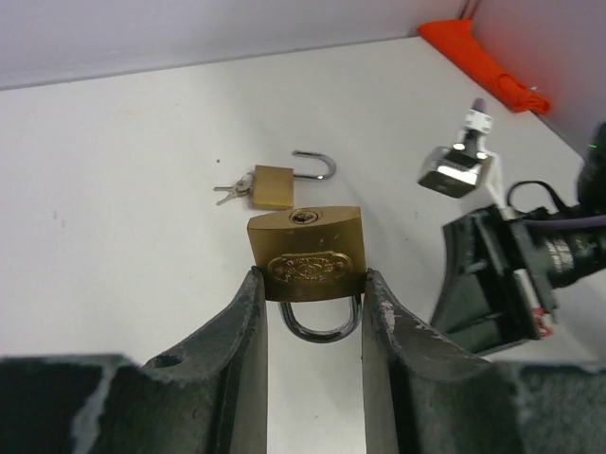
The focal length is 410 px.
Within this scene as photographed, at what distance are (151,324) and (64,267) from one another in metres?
0.114

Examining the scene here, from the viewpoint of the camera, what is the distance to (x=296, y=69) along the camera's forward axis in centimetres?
70.2

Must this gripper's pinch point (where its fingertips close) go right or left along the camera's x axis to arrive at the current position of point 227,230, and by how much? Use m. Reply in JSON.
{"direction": "left", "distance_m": 0.094}

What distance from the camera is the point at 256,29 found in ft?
2.312

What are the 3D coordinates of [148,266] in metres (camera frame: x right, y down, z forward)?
(-0.165, 0.042, 0.446)

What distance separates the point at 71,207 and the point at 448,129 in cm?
55.5

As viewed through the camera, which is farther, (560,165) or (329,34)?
(329,34)

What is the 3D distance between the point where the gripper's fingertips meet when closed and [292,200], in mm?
366

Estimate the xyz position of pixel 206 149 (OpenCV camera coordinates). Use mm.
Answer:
(-129, -104, 560)

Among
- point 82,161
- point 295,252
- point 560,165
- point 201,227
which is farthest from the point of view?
point 560,165

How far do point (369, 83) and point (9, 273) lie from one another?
22.89 inches

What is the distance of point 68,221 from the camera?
465mm

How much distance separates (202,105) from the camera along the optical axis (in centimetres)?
61.3

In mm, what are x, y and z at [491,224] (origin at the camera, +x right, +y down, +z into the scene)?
(140, -2, 295)

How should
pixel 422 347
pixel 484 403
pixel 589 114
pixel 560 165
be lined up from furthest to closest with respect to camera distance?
pixel 589 114 → pixel 560 165 → pixel 422 347 → pixel 484 403

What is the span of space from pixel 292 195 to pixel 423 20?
59.4 cm

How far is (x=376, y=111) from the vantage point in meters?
0.666

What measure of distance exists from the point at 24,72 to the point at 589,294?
2.730 ft

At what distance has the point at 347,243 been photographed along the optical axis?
13.1cm

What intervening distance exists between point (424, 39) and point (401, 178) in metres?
0.429

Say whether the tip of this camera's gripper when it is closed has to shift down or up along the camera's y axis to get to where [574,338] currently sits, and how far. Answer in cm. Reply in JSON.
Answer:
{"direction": "down", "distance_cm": 11.2}

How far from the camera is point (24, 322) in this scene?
0.394 metres

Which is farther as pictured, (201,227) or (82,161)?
(82,161)

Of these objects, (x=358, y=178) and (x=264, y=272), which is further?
(x=358, y=178)

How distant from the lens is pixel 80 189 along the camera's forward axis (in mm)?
493

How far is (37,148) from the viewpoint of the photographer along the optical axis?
52.0 centimetres

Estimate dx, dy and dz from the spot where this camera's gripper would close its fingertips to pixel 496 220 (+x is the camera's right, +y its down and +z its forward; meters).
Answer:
(0.135, -0.024, 0.142)
